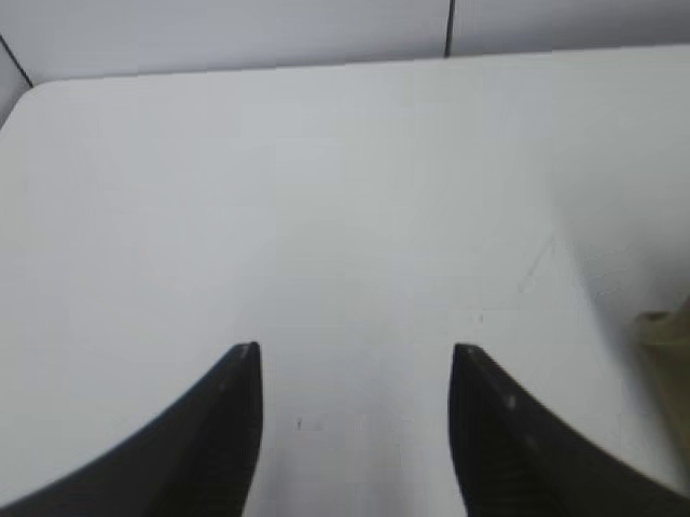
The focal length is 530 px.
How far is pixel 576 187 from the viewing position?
37.4cm

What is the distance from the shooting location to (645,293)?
0.316 m

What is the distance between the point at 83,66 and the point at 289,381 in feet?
1.199

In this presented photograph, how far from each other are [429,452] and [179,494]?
0.222 metres

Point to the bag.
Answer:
(668, 339)

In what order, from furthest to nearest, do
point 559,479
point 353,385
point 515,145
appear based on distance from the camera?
1. point 515,145
2. point 353,385
3. point 559,479

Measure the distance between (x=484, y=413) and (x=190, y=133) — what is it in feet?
1.220

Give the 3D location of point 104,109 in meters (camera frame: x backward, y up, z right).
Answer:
(-0.435, 0.109, -0.199)

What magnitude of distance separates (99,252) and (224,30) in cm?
23.3

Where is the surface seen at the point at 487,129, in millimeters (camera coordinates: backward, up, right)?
(-404, 86, 106)

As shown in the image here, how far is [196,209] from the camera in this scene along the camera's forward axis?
368 millimetres

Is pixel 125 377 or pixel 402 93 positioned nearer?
pixel 125 377

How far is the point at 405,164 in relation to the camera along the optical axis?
1.264 feet

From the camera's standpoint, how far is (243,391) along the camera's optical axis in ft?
0.328

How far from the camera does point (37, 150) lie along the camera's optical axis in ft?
1.346

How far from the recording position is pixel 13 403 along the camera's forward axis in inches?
11.53

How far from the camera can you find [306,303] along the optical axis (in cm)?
32.1
